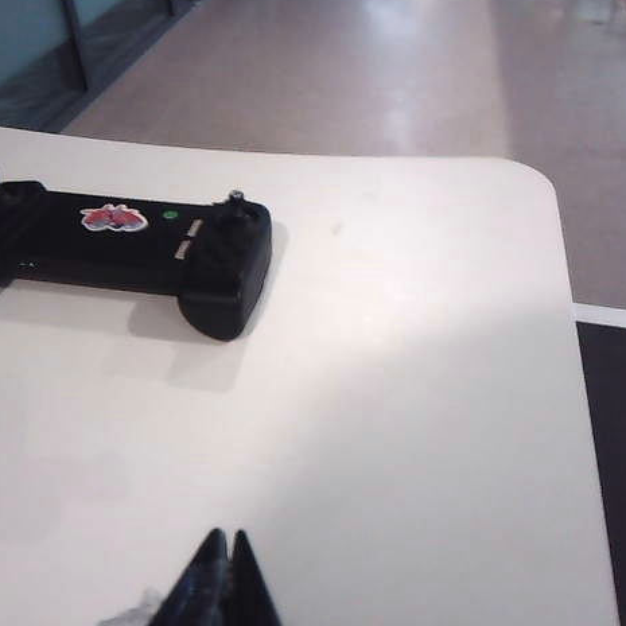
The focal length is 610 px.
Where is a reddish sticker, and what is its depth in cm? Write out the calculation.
Position in the image: (116, 218)
Edge pixels: (82, 217), (144, 217)
Apparent size = 144 - 82 = 62 px
Physical size ≈ 4.3 cm
Depth = focal length · physical size / apparent size = 610 · 4.3 / 62 = 42.3 cm
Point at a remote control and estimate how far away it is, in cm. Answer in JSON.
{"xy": [199, 255], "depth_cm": 37.3}
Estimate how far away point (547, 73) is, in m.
2.481
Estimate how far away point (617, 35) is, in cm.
277.4
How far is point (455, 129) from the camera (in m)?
2.132
